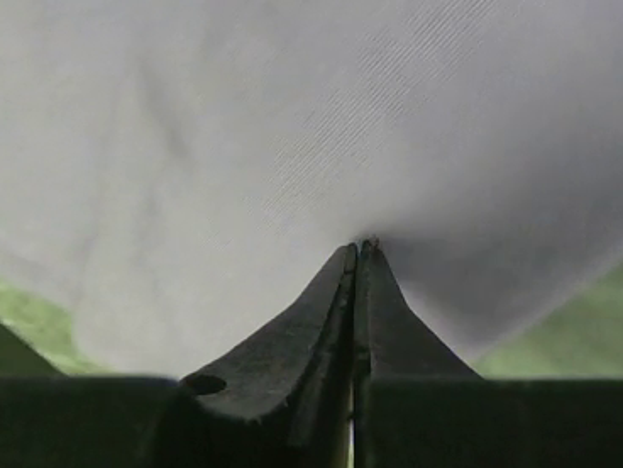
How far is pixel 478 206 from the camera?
0.134m

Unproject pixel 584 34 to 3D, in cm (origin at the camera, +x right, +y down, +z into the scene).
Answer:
(4.3, -3.1, 10.0)

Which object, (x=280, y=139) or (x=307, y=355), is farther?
(x=280, y=139)

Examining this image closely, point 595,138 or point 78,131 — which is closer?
point 595,138

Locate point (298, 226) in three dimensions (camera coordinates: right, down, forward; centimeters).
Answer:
(-0.3, -0.2, 16.8)

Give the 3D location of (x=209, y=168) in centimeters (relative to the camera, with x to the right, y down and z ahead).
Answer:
(-2.6, -1.7, 17.4)

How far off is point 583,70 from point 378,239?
64 millimetres

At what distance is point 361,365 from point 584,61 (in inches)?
2.39

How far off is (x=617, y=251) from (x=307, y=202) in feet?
0.233

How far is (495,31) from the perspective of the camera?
109 mm

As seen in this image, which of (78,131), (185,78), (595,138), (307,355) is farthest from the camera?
(78,131)

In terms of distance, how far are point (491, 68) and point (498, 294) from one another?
0.183 feet

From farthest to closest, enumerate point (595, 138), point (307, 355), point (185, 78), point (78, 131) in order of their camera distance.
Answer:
point (78, 131) → point (185, 78) → point (595, 138) → point (307, 355)

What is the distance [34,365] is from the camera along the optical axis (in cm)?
34.5

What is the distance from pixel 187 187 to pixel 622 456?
162mm

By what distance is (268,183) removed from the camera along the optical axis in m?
0.165

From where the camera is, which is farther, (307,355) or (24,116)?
(24,116)

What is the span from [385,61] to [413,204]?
3.2 centimetres

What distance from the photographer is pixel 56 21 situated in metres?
0.171

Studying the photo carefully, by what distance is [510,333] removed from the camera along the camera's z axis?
6.08 inches

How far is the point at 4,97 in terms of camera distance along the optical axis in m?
0.203

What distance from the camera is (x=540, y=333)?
0.488 ft

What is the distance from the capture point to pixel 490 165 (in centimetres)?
12.6
